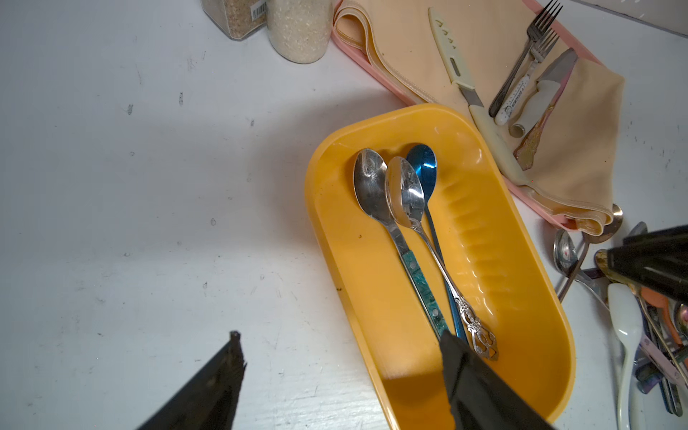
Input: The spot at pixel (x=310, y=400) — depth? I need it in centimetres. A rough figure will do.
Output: 20 centimeters
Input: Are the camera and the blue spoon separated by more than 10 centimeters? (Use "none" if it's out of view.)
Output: yep
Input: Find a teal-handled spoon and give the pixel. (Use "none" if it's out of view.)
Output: (x=370, y=186)
